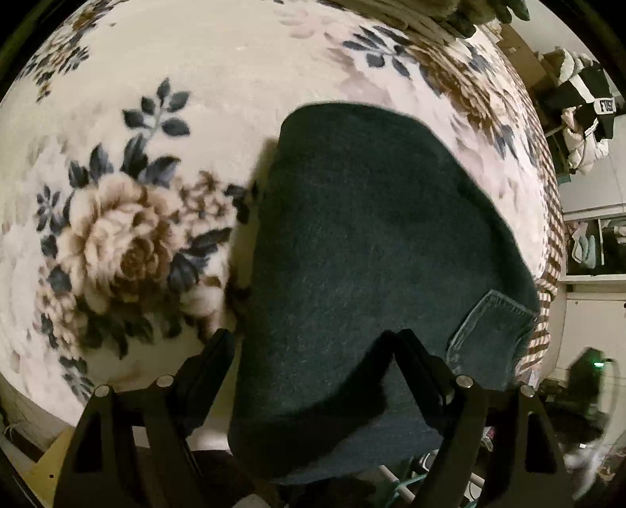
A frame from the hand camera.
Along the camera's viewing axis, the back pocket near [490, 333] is 6.1 inches out.
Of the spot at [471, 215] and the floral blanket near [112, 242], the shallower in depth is the floral blanket near [112, 242].
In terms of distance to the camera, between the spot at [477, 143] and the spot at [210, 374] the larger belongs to the spot at [477, 143].
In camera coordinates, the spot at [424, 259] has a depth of 5.3 inches.
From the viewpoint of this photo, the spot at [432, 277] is 5.3 inches away.
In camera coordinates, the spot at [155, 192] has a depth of 4.7 inches.
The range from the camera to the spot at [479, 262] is 6.2 inches.
